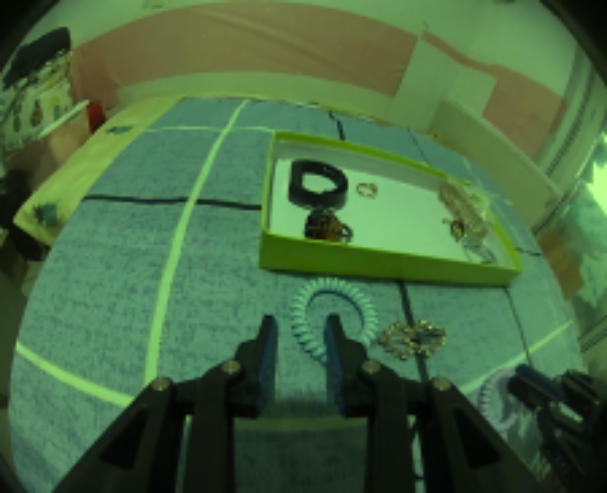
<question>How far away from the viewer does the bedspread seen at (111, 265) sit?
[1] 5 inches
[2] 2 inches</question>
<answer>[1] 5 inches</answer>
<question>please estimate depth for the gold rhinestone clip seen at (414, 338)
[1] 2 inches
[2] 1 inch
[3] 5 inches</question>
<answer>[3] 5 inches</answer>
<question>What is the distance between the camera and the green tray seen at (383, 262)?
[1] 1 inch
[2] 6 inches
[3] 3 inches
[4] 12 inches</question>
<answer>[2] 6 inches</answer>
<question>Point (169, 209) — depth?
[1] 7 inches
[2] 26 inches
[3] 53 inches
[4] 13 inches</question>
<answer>[1] 7 inches</answer>
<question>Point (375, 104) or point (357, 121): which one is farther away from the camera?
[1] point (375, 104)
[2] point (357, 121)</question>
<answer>[1] point (375, 104)</answer>
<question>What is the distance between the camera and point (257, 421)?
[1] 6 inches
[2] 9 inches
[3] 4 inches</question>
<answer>[3] 4 inches</answer>
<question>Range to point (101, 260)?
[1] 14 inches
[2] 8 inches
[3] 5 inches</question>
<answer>[3] 5 inches</answer>
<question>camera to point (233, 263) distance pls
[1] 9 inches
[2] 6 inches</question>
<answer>[2] 6 inches</answer>
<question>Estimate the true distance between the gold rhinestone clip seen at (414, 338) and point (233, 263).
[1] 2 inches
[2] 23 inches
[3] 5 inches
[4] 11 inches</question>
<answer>[3] 5 inches</answer>
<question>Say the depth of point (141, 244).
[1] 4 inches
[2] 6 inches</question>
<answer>[2] 6 inches</answer>
